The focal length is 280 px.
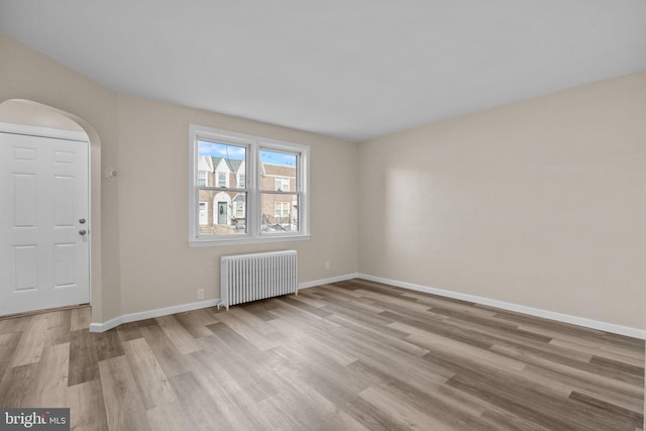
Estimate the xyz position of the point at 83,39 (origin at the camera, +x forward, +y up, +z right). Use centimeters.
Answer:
(223, 140, -191)

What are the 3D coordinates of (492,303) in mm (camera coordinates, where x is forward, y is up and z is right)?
(3771, -1182, 2276)

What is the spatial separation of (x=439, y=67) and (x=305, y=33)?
1.35 metres

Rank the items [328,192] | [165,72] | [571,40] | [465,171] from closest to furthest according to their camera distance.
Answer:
[571,40] → [165,72] → [465,171] → [328,192]

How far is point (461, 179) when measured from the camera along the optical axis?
407cm

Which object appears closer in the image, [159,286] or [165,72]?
[165,72]

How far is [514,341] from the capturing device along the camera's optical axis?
2.75 m

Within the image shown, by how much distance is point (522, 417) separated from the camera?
172 centimetres

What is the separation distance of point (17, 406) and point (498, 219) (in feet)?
15.8

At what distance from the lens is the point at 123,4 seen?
6.08 feet

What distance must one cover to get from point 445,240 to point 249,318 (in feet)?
9.87

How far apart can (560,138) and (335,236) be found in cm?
348

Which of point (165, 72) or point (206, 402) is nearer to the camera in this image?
point (206, 402)

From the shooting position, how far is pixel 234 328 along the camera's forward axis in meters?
3.08

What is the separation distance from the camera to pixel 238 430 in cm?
161

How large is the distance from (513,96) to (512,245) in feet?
6.02

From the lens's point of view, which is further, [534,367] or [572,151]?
[572,151]

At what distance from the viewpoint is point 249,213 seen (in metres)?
4.23

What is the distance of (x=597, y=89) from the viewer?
2.99 m

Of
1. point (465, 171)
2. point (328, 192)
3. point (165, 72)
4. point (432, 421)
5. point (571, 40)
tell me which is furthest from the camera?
point (328, 192)

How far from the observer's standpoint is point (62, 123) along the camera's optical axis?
3.67m

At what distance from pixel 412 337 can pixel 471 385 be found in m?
0.82

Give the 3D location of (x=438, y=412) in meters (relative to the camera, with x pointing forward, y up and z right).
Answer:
(1.77, -1.25, 0.73)
